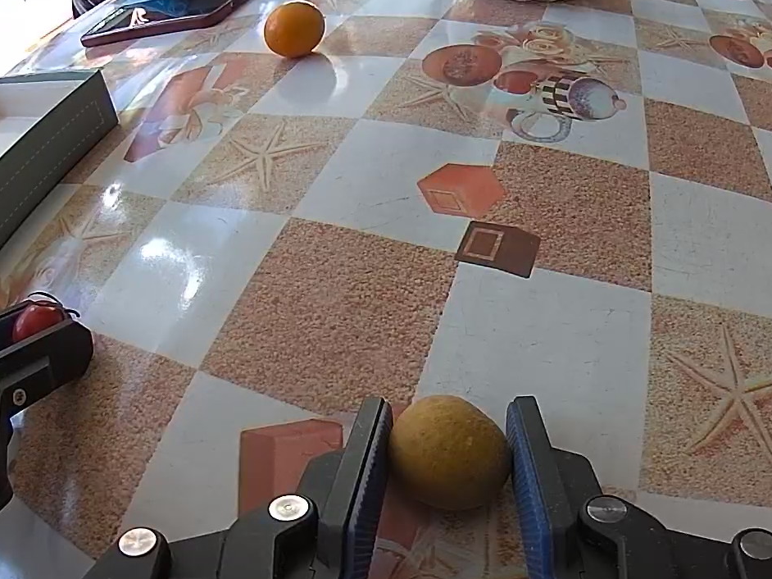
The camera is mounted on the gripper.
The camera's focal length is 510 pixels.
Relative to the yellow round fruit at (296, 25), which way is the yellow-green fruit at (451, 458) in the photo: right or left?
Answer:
Right
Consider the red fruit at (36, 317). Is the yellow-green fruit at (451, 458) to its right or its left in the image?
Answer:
Right
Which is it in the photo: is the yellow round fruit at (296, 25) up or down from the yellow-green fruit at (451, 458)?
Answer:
Up
